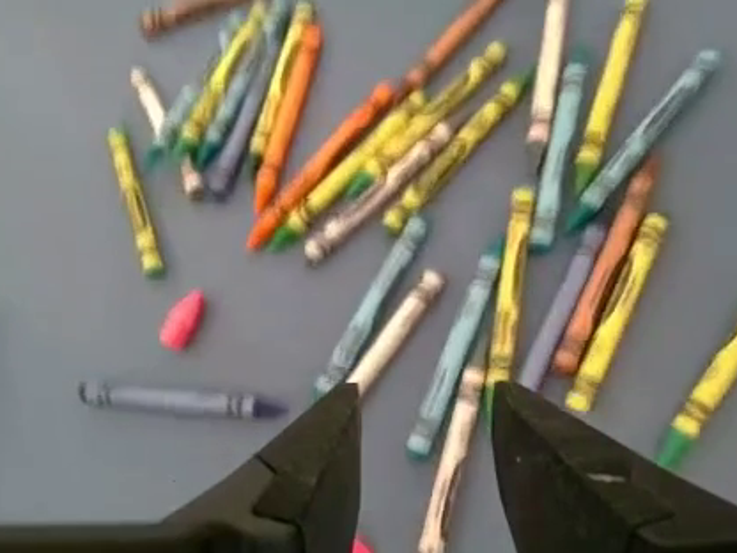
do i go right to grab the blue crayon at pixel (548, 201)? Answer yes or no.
yes
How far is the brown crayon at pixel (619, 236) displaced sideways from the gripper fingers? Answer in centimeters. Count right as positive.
+7.8
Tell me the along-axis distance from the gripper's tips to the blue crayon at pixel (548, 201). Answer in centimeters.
12.4
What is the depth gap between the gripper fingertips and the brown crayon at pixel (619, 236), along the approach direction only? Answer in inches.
4.4
